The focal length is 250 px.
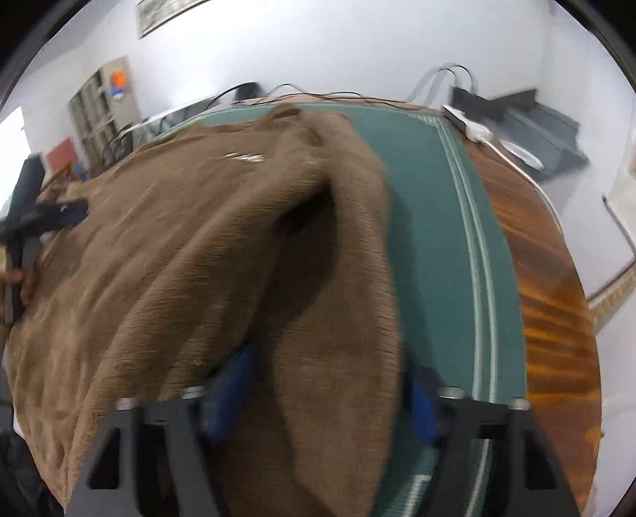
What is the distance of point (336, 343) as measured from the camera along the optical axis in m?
0.112

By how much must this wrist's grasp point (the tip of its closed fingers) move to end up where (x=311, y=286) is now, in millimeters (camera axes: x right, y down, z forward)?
(-7, -33, 4)

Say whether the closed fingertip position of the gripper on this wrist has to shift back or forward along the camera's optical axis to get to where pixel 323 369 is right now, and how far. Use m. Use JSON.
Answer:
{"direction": "back", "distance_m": 0.021}

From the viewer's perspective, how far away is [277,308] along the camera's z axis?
131 millimetres

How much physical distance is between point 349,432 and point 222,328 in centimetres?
7.5

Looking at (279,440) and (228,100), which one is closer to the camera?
(279,440)

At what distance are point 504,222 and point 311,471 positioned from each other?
26.3cm

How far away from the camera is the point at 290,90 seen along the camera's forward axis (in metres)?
1.666

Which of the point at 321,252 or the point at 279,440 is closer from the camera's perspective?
the point at 279,440

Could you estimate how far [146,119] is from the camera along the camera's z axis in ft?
5.130

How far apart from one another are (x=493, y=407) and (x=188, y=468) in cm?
9.6

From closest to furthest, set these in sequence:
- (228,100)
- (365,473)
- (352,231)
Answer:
(365,473) → (352,231) → (228,100)

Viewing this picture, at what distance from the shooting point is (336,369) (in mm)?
106

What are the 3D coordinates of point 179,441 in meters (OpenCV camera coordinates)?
(-0.040, 0.046, 0.050)

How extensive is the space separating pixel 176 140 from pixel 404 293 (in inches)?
18.76

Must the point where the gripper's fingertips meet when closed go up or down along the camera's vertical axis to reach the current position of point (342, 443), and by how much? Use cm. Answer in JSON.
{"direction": "down", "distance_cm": 3.2}

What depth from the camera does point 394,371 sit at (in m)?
0.090

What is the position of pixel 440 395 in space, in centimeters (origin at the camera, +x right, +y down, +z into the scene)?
(4.3, 4.2, 7.5)

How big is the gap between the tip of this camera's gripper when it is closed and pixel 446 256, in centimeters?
11.0

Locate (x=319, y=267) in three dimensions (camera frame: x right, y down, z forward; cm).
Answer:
(-0.1, -0.7, 13.7)

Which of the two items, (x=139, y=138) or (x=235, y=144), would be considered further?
(x=139, y=138)

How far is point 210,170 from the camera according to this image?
0.253m

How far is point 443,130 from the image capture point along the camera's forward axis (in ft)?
1.263

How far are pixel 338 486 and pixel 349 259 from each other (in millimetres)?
106

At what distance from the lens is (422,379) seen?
3.40 inches

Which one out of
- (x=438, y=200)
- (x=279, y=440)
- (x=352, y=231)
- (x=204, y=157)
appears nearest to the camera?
(x=279, y=440)
